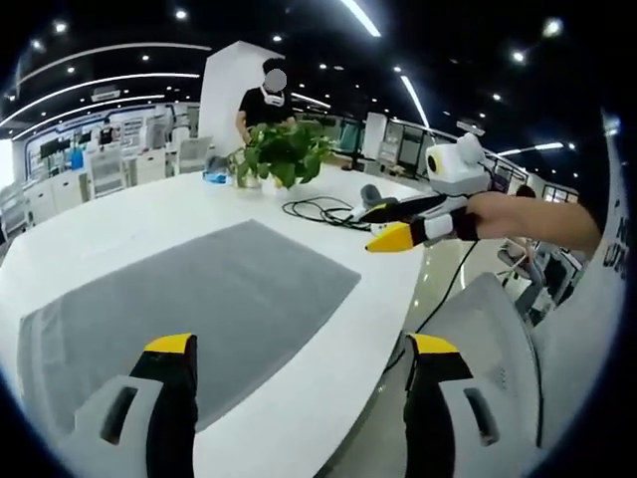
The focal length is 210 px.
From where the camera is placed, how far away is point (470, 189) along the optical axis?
0.192m

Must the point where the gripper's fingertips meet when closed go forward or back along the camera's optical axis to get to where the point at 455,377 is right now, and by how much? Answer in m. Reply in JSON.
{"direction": "back", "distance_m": 0.066}

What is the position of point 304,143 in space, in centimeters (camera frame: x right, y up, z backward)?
(-2.1, 33.1, -65.6)

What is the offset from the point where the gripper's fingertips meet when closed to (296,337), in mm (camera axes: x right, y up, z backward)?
(-17, -81, -149)

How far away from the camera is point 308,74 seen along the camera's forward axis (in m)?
3.701

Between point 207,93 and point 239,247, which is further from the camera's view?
point 207,93

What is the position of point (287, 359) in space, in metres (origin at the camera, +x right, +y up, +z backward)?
(-0.030, -0.150, -0.239)

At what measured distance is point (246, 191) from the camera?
80.1 cm

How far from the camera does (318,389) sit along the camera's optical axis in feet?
0.678

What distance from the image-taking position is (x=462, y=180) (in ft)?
0.622

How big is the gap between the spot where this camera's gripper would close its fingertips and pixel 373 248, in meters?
0.120

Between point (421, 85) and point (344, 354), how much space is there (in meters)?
5.003

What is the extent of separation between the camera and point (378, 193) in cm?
82.8

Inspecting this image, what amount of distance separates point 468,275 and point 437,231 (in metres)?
2.402

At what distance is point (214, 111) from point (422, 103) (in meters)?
4.530

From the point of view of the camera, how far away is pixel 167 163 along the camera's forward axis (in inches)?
84.04

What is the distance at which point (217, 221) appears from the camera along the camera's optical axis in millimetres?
539

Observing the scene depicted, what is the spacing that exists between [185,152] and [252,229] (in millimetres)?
2527

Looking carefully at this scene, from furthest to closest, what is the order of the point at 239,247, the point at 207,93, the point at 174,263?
the point at 207,93, the point at 239,247, the point at 174,263

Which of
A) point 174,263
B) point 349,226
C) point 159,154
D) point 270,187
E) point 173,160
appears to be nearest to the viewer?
point 174,263

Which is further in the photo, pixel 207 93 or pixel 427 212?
pixel 207 93

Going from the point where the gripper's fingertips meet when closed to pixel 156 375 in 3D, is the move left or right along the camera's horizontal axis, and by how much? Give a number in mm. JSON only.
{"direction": "left", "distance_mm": 58}

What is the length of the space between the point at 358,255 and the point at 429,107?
17.840 feet

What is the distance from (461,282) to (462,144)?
216.5cm

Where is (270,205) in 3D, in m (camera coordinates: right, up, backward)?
(-0.135, 0.123, -0.694)

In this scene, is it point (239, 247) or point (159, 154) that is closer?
point (239, 247)

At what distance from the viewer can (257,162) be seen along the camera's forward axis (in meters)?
0.670
